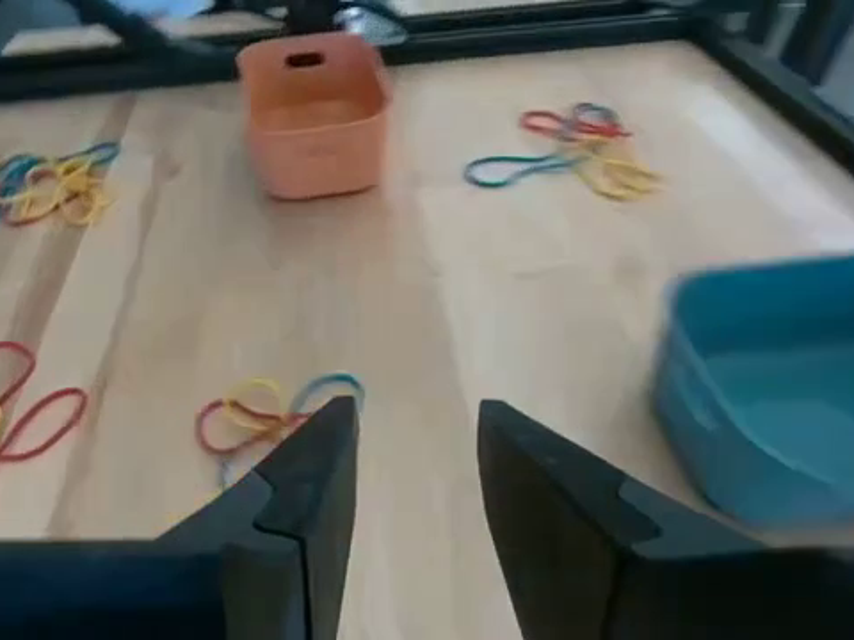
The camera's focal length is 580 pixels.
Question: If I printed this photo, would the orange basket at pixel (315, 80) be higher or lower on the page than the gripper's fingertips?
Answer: Higher

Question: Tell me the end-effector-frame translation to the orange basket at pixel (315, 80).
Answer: 5.4 cm to the left; 7.9 cm up; 43.1 cm forward

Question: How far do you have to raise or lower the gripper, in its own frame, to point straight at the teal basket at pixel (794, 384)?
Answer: 7.0 cm down

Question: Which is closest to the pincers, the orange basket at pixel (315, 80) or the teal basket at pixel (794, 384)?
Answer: The teal basket

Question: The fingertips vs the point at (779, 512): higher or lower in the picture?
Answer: Higher

